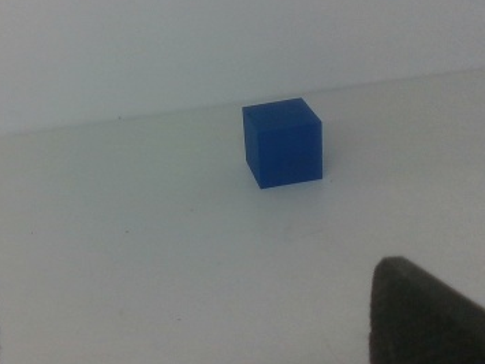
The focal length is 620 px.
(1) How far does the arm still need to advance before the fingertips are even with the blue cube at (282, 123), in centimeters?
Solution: The blue cube at (282, 123) lies ahead of the gripper tips, along the gripper axis, by 34.6cm.
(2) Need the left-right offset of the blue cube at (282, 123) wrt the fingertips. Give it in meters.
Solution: Relative to the jaws, the side-to-side position of the blue cube at (282, 123) is 0.084m to the right.
